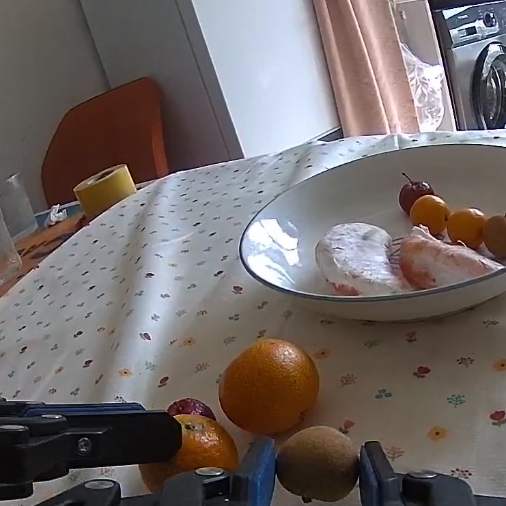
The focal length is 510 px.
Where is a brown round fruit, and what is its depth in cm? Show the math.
Position in the image: (319, 461)
Endpoints: (313, 498), (321, 426)
Size in the image = sqrt((321 - 313)^2 + (498 - 426)^2) = 72 px
Physical size ≈ 1.9 cm
Distance = focal length * physical size / size in the image = 510 * 1.9 / 72 = 13.5 cm
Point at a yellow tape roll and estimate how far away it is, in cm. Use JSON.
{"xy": [110, 186], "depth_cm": 58.8}
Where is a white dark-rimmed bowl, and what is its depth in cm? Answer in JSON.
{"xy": [489, 177], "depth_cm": 32.3}
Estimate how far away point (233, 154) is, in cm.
108.5
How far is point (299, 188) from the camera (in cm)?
35.3
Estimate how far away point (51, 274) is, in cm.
46.3
